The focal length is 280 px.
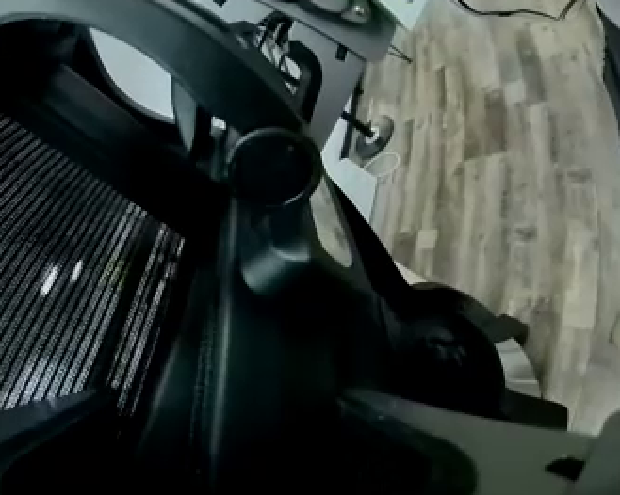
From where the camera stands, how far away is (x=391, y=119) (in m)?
2.212

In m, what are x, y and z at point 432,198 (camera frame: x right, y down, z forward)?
(0.731, -0.286, 1.721)

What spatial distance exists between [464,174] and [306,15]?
171.1cm

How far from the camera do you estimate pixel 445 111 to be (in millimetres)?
1799

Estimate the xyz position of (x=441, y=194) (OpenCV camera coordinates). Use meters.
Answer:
(0.769, -0.300, 1.672)

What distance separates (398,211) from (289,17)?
6.029 feet

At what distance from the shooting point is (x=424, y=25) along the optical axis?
2.121m

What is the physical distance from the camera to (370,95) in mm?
2512

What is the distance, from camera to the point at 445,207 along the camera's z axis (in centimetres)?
162.6

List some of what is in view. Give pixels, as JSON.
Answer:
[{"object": "round knob", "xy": [270, 162]}]

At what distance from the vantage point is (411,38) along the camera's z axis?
222.3 centimetres

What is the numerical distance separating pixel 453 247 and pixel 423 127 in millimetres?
909

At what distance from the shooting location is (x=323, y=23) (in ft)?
0.487

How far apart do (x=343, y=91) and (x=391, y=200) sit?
1.885 meters

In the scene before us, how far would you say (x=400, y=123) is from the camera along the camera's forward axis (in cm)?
211.7
